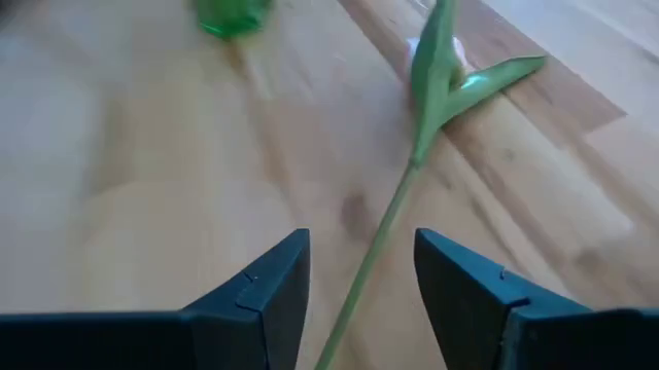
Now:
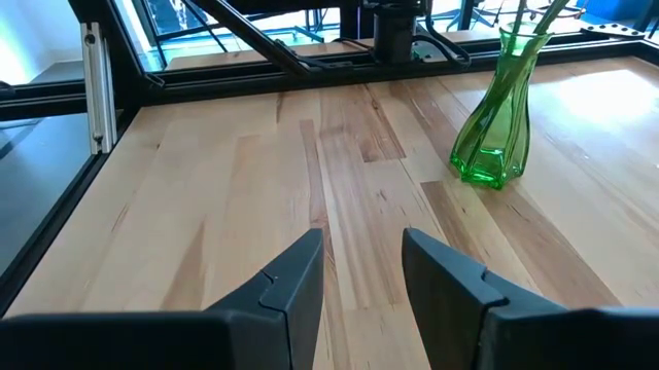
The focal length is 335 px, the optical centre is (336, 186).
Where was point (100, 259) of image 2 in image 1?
[30, 140]
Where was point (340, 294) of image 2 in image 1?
[262, 95]
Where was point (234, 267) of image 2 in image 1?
[159, 106]
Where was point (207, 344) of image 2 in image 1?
on the gripper
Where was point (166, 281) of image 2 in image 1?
[99, 135]
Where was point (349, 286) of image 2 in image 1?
[269, 86]
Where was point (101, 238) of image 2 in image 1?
[24, 125]
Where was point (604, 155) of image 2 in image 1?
out of view
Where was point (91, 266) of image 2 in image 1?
[23, 148]
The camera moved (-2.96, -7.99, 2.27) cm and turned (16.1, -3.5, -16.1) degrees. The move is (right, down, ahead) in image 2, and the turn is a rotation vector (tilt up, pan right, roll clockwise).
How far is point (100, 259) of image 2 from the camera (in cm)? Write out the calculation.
Same point in image 1: (30, 140)
Lens distortion: small
With the camera's turn undone = (30, 140) rotated by (-16.1, 3.5, 16.1) degrees = (84, 159)
Disparity in y = 159 - 259 = -100 px
Pixels from centre = 159 - 186 = -27 px
Depth = (focal length * move down - pixels from centre * move ahead) / disparity = (335 * (-7.99) - (-27) * 2.27) / (-100) = (-2676.65 - (-61.29)) / (-100) = -2615.36 / (-100) = 26.2 cm
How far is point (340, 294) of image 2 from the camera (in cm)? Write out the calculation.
Same point in image 1: (262, 95)
Lens distortion: small
With the camera's turn undone = (262, 95) rotated by (-16.1, 3.5, 16.1) degrees = (299, 177)
Disparity in y = 177 - 294 = -117 px
Pixels from centre = 177 - 186 = -9 px
Depth = (focal length * move down - pixels from centre * move ahead) / disparity = (335 * (-7.99) - (-9) * 2.27) / (-117) = (-2676.65 - (-20.43)) / (-117) = -2656.22 / (-117) = 22.7 cm
